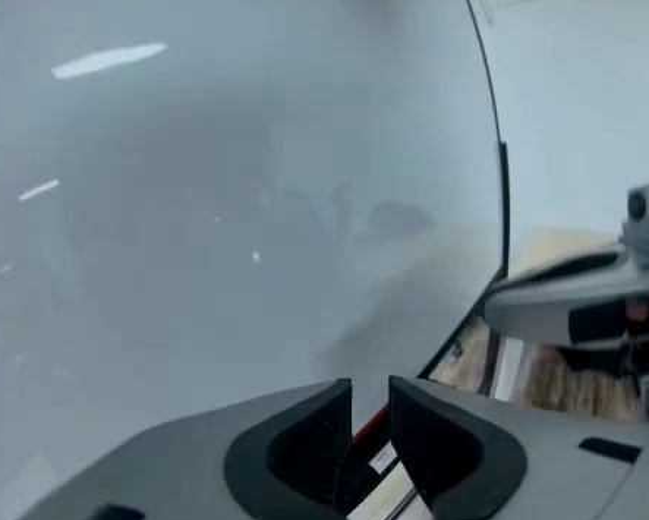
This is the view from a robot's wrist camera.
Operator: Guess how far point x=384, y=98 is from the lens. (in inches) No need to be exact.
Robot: 6 in
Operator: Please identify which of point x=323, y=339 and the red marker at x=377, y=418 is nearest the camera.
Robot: point x=323, y=339
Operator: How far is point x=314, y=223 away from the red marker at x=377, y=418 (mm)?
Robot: 213 mm
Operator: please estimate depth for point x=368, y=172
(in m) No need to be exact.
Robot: 0.16 m
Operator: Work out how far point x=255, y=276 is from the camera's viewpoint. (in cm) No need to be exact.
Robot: 12 cm
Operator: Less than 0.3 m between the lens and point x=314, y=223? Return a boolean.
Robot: true
